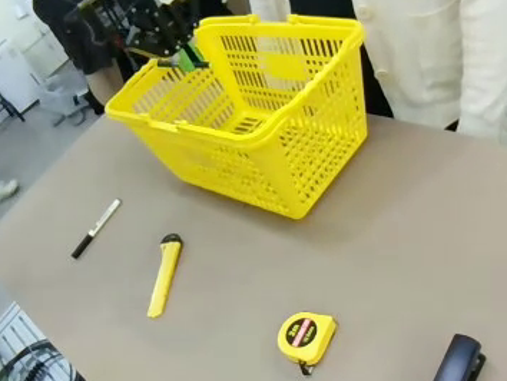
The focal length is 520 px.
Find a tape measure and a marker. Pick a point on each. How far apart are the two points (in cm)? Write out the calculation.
Tape measure: at (304, 340), depth ≈ 58.1 cm
Marker: at (93, 232), depth ≈ 100.4 cm
Gap in the image plane ≈ 39.8 cm
Depth gap = 100.4 − 58.1 = 42.3 cm
Distance = √(gap in the image plane² + depth gap²) = √(39.8² + 42.3²) = 58.1 cm
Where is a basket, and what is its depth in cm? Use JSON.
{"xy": [268, 79], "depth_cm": 82.8}
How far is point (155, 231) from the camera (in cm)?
92.6
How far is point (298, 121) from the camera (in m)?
0.610
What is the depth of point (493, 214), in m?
0.594
